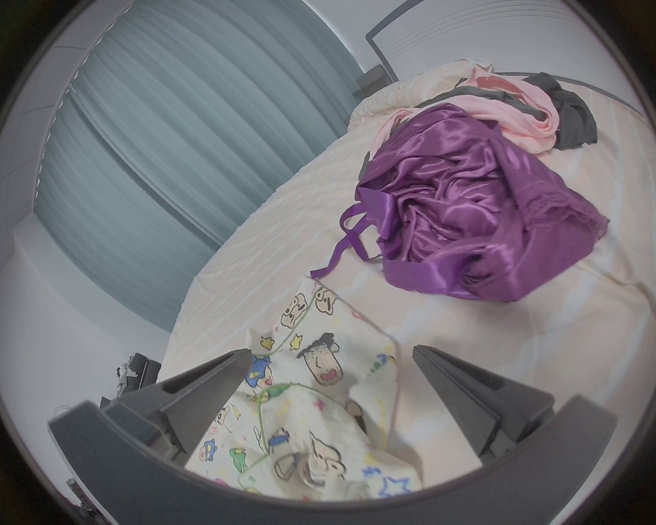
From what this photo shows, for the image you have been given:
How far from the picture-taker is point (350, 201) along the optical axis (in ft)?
1.069

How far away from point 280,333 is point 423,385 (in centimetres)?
18.4

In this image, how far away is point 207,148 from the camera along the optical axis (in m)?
0.933

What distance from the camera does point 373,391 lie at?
0.397 feet

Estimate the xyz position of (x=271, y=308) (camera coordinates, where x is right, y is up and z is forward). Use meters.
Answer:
(-0.093, -0.075, 0.281)

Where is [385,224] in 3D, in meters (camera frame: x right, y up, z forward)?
(0.058, 0.038, 0.169)

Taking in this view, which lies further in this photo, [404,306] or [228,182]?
[228,182]

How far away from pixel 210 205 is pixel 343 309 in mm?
1401

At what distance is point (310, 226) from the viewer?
0.368m

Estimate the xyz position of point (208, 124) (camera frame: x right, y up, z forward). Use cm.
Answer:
(-78.9, 92.0, 84.6)

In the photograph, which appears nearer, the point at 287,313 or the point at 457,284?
the point at 457,284

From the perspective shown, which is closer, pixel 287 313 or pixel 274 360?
pixel 274 360

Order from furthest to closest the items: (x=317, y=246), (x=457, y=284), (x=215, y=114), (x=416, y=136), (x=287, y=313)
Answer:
(x=215, y=114)
(x=317, y=246)
(x=287, y=313)
(x=416, y=136)
(x=457, y=284)

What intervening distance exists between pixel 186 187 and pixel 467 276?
61.43 inches

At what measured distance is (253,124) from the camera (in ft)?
3.077

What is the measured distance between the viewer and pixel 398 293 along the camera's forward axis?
0.160 metres

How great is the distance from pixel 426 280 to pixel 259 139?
52.59 inches

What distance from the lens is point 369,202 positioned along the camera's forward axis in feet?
0.613

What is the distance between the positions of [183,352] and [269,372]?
53.1 cm

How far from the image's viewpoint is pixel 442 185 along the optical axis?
13.4 cm

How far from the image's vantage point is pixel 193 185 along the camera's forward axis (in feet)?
3.385

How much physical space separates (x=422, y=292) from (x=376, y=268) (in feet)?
0.219

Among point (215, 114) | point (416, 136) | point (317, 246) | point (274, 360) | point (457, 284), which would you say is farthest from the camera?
point (215, 114)
